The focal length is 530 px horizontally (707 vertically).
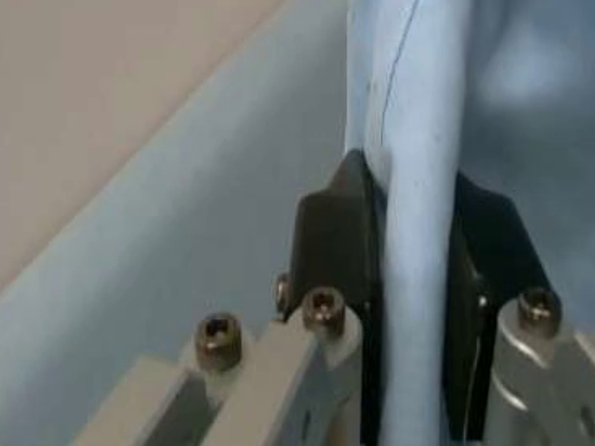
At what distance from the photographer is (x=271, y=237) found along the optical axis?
61.2 cm

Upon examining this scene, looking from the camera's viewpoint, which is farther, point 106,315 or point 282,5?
point 282,5

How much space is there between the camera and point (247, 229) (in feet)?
1.929

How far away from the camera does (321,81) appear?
653mm

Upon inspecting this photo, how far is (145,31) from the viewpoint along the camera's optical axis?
0.598 m

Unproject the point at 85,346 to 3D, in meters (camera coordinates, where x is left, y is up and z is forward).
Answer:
(0.185, -0.081, 0.482)

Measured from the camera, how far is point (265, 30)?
26.08 inches

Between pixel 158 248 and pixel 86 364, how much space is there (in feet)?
0.326

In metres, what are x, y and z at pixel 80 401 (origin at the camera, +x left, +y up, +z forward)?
(0.187, -0.116, 0.477)

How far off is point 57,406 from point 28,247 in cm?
13.6

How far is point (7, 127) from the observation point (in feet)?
1.689

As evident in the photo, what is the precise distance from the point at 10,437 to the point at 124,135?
0.253 m

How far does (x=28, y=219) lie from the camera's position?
0.535 metres

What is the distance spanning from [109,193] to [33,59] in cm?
11.9

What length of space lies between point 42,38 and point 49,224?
0.454 feet

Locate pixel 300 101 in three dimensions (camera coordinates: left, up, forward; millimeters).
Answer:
(-5, 111, 631)

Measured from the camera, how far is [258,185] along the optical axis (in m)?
0.595

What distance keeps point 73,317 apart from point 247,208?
19.1cm

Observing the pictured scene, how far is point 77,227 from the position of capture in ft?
1.723
